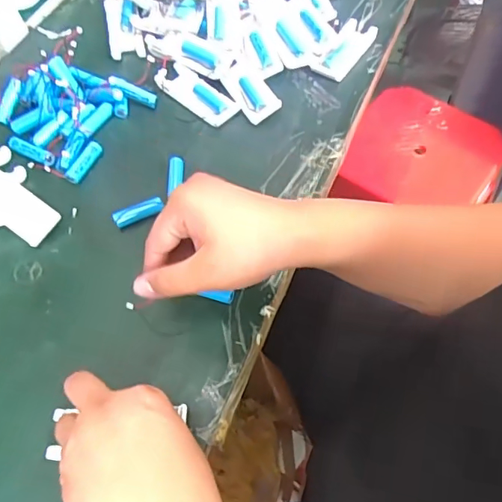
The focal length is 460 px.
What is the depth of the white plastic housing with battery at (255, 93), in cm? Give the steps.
Opposite edges: (230, 67), (270, 116)
Real size: about 7.2 cm
Size in pixels = sqrt((270 - 230)^2 + (116 - 67)^2) = 63 px
Depth = focal length * real size / size in pixels = 460 * 7.2 / 63 = 52.6 cm
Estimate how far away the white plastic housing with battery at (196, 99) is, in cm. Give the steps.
Opposite edges: (159, 69), (229, 119)
Real size: about 9.8 cm
Size in pixels = sqrt((229 - 159)^2 + (119 - 69)^2) = 86 px
Depth = focal length * real size / size in pixels = 460 * 9.8 / 86 = 52.4 cm
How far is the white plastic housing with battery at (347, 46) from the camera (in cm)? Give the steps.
Opposite edges: (371, 25), (327, 78)
Real size: about 8.4 cm
Size in pixels = sqrt((371 - 327)^2 + (78 - 25)^2) = 69 px
Depth = focal length * real size / size in pixels = 460 * 8.4 / 69 = 56.0 cm
